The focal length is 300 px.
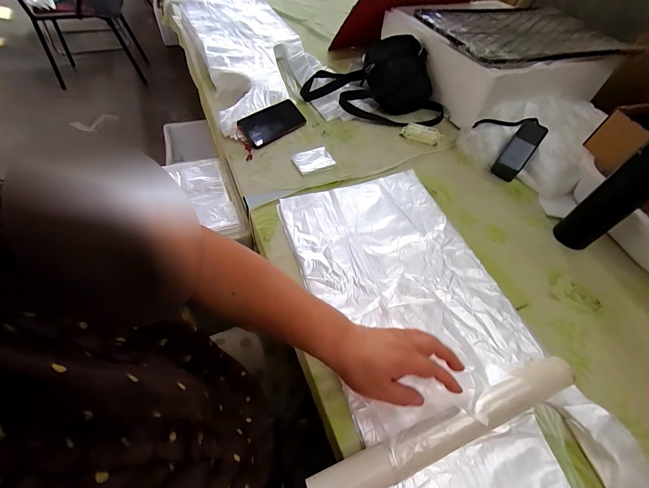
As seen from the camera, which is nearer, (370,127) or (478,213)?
(478,213)

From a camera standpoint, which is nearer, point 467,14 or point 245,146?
point 245,146

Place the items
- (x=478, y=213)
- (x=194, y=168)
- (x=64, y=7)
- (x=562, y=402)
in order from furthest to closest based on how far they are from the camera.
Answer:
(x=64, y=7)
(x=194, y=168)
(x=478, y=213)
(x=562, y=402)

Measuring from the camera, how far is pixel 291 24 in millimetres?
1187

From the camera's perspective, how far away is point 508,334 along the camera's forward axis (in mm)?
453

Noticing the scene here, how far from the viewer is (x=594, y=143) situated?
0.59m

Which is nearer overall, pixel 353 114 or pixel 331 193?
pixel 331 193

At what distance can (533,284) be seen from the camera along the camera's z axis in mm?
520

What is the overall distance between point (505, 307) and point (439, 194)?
0.860 feet

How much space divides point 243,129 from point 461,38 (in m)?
0.56

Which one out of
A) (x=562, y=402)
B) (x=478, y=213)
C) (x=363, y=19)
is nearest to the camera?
(x=562, y=402)

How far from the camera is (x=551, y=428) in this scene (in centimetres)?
38.4

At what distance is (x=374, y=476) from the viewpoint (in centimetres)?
31.7

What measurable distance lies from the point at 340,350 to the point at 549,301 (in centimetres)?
39.4

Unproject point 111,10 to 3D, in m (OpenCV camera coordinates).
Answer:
(-1.272, -1.392, 1.783)

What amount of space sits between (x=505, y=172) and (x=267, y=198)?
52.4 cm

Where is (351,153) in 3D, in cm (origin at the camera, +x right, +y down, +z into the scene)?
(6.3, -21.4, 71.1)

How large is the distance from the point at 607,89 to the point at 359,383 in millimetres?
1495

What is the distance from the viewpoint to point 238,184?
2.109 feet

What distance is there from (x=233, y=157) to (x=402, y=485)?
655 mm

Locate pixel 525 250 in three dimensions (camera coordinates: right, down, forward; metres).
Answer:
(0.377, 0.012, 0.559)

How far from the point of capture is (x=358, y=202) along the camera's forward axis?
0.60 m

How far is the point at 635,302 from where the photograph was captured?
504 mm
